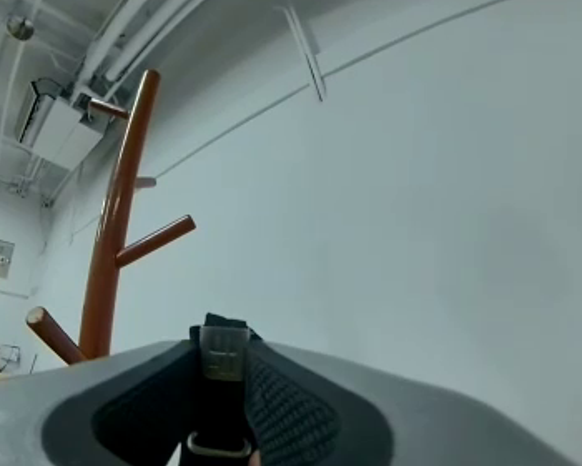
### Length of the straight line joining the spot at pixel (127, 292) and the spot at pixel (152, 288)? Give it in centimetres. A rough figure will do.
About 20 cm

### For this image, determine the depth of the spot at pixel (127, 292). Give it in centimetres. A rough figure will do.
About 96 cm

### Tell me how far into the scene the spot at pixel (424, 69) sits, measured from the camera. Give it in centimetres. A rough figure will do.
About 59 cm

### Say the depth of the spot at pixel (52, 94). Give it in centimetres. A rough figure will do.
About 104 cm

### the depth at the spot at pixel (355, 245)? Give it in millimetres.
About 587 mm

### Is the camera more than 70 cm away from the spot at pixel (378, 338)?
No

